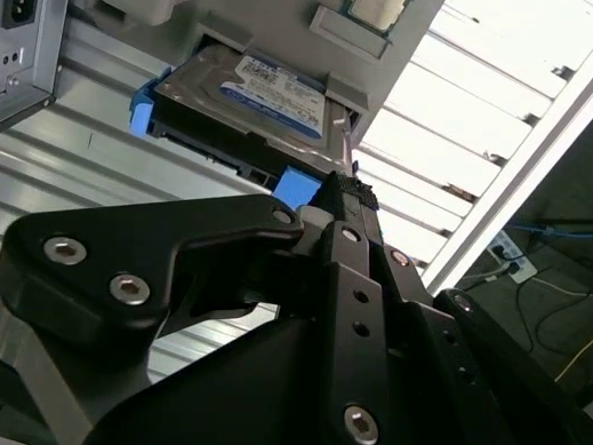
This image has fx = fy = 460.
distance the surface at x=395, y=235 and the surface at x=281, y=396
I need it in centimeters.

Just about 35.9 cm.

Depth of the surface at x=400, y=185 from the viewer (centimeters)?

About 39.2 cm from the camera.

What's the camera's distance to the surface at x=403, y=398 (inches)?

Estimated at 3.2 in.

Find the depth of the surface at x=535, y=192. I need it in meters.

1.264 m.

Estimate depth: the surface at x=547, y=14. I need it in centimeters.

31.2 cm or so.

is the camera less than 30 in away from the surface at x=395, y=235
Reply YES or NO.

YES.

